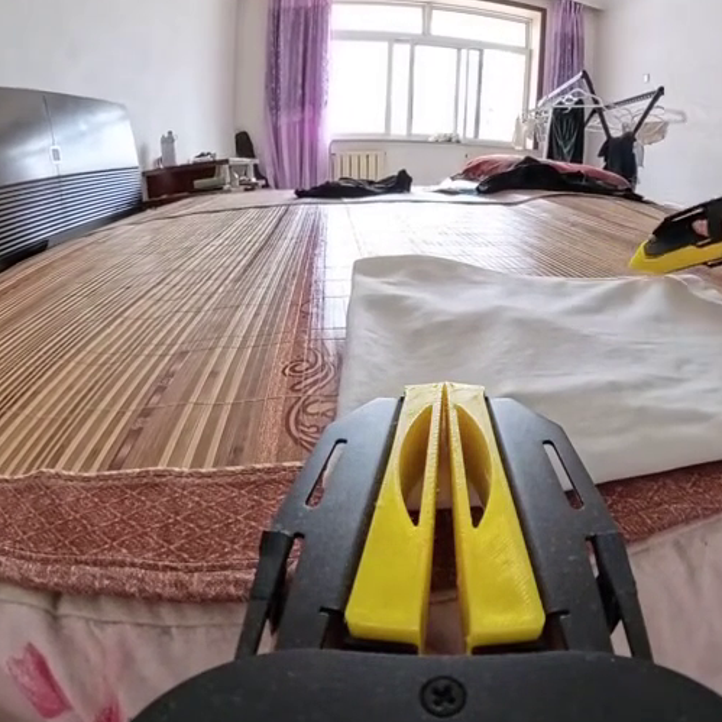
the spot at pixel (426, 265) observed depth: 524 mm
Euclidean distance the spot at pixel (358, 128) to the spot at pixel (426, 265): 5644 mm
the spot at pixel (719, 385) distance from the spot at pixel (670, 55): 5269 mm
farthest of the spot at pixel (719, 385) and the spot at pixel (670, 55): the spot at pixel (670, 55)
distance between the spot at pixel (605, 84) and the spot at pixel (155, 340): 6387 mm
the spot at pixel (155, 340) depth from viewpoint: 468 mm
